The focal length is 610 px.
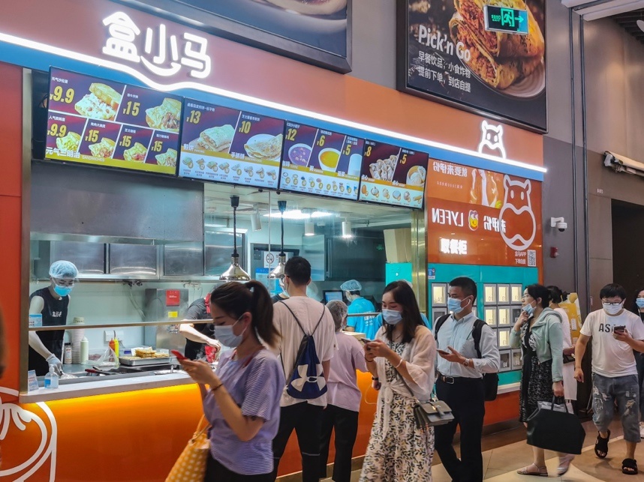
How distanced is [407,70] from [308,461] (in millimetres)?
4109

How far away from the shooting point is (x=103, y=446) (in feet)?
13.1

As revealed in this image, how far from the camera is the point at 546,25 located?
27.0ft

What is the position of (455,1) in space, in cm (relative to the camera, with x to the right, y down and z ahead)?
(153, -274, 694)

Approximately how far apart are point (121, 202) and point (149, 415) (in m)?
1.59

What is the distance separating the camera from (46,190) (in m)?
4.20

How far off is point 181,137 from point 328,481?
311cm

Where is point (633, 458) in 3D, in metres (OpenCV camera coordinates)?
(2.83, 1.98, 5.51)

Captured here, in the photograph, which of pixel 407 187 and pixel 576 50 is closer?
pixel 407 187

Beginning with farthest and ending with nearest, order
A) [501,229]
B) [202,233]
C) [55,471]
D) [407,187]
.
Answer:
[501,229]
[407,187]
[202,233]
[55,471]

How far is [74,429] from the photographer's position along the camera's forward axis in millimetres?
3867

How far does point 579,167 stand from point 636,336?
3694 millimetres

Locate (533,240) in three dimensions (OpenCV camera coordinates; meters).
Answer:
(2.77, -0.01, 7.96)

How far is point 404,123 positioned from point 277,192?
1807 millimetres

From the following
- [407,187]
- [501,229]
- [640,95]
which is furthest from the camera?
[640,95]

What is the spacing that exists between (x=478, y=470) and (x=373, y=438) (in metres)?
1.03

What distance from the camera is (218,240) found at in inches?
271

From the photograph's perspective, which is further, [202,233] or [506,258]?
[506,258]

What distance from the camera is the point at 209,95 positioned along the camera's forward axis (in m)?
4.88

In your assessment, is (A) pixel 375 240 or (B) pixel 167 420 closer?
(B) pixel 167 420

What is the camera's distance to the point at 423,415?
3.41 m

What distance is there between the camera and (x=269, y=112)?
5258 millimetres

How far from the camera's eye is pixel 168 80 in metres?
4.62
